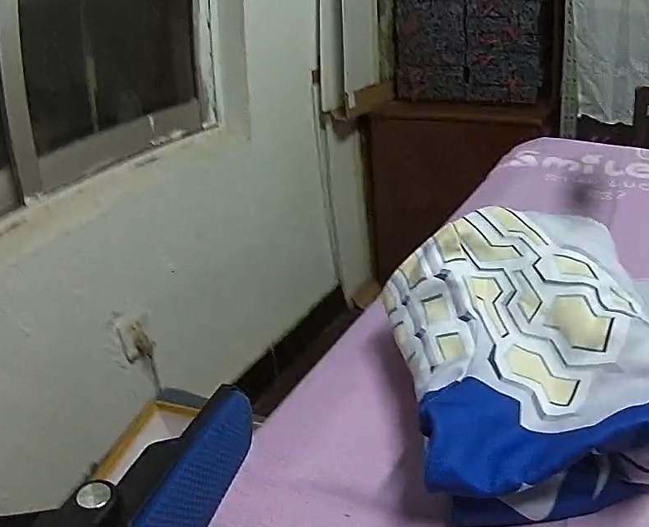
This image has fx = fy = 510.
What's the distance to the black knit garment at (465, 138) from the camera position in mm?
can't see any black knit garment

Find a folded garment and give the pixel.
(522, 344)

